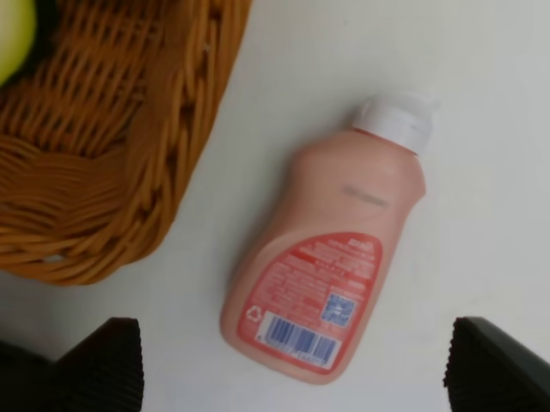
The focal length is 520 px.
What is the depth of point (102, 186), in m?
0.17
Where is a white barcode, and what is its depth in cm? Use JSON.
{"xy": [300, 337], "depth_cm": 18.3}
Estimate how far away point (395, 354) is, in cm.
21.5
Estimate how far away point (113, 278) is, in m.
0.21
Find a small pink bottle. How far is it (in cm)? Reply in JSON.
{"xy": [331, 258], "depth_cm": 18.0}
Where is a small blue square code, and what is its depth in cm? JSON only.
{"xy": [337, 305], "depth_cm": 18.2}
